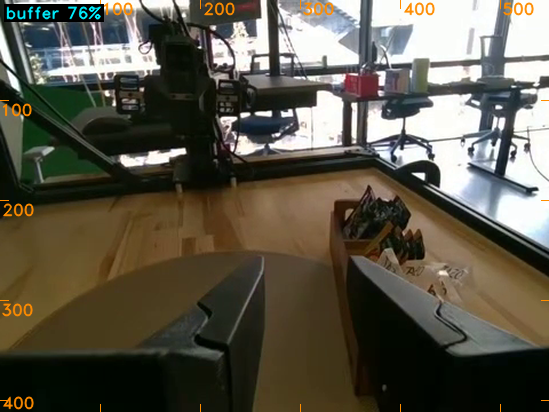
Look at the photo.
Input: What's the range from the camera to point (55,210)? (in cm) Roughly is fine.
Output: Around 66 centimetres.
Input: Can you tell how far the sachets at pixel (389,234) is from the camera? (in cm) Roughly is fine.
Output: Around 37 centimetres.
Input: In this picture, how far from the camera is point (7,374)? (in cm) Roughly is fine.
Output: Around 3 centimetres.
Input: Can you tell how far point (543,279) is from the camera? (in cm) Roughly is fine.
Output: Around 40 centimetres.
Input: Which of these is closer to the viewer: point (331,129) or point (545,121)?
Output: Point (331,129).
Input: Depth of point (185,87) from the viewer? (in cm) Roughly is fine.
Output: Around 55 centimetres.
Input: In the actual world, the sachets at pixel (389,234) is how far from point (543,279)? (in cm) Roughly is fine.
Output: Around 19 centimetres.
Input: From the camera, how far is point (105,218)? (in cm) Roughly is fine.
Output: Around 61 centimetres.
